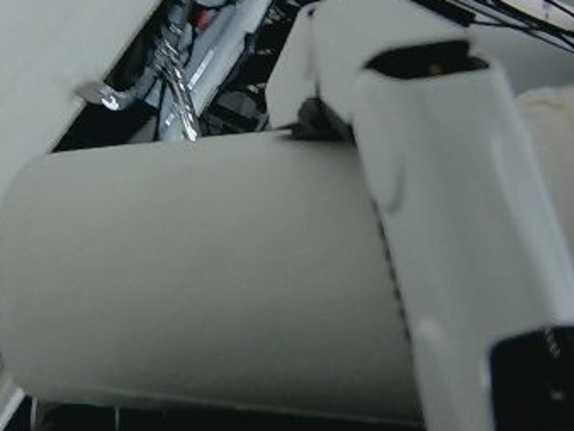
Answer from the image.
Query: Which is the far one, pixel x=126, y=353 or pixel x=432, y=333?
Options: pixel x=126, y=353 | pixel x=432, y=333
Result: pixel x=126, y=353
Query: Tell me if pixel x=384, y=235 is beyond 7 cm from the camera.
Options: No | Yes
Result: Yes
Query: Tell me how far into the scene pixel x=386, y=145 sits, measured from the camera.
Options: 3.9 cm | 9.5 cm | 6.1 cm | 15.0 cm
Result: 9.5 cm
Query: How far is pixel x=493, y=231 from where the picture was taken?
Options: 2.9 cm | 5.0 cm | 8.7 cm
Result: 8.7 cm
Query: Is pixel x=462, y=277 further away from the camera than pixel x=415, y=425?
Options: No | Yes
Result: No
